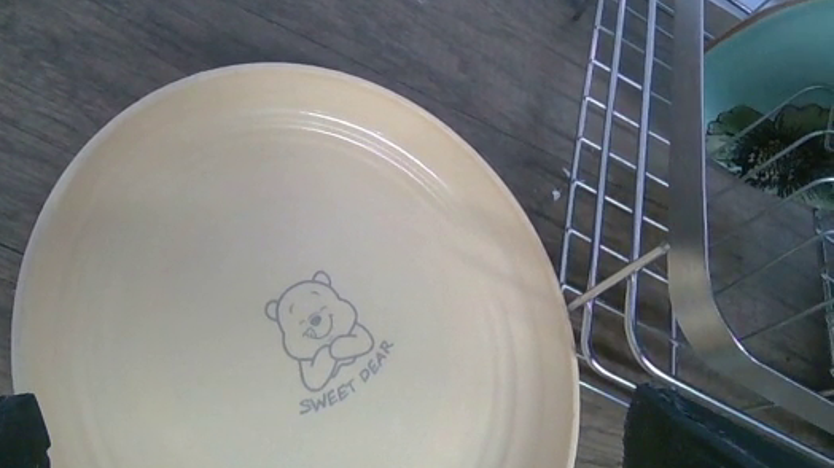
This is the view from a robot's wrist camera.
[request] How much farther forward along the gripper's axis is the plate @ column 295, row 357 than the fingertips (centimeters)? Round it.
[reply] 10 cm
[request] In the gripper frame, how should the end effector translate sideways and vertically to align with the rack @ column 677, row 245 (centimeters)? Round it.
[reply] Right by 11 cm and down by 2 cm
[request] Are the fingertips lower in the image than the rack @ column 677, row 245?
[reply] Yep
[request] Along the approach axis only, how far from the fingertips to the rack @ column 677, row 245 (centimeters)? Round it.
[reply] 10 cm
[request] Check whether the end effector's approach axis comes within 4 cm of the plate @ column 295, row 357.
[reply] Nope
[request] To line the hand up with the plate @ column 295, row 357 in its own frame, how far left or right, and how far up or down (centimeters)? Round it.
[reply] Left by 1 cm and down by 7 cm
